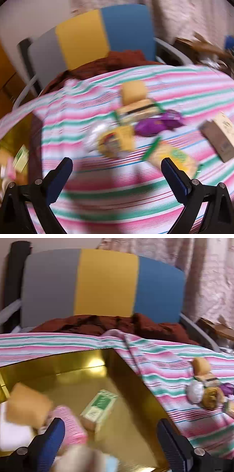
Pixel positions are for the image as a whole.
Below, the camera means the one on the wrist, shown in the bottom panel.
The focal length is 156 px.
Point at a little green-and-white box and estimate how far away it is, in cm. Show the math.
Position in the image: (100, 407)
Endpoints: (91, 401), (107, 414)
Apparent span = sqrt((107 - 91)^2 + (414 - 401)^2) = 21 px
Real span ≈ 3.4 cm
Depth = focal length * real span / apparent span = 156 * 3.4 / 21 = 25.3 cm
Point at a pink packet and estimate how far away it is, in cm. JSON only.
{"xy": [73, 423], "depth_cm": 21.3}
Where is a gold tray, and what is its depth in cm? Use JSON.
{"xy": [139, 383], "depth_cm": 28.4}
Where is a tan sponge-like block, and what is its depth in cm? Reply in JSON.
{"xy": [29, 407], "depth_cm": 20.7}
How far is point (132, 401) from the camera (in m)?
0.308
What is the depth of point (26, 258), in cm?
68.6
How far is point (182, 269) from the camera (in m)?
0.884
